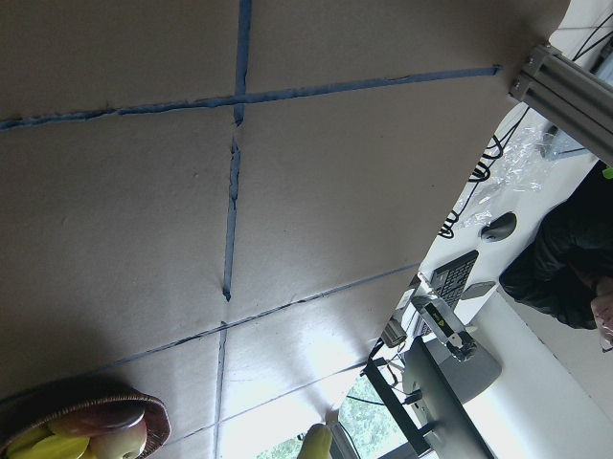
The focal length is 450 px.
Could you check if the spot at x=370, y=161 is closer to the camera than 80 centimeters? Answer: yes
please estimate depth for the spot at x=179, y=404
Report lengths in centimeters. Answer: That's 80.2 centimeters.
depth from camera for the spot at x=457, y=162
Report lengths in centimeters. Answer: The spot at x=457, y=162 sits about 65.5 centimeters away.
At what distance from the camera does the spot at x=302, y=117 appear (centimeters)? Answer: Roughly 45.1 centimeters.
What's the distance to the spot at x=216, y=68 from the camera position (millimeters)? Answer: Around 369 millimeters.
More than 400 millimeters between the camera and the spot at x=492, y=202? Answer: yes
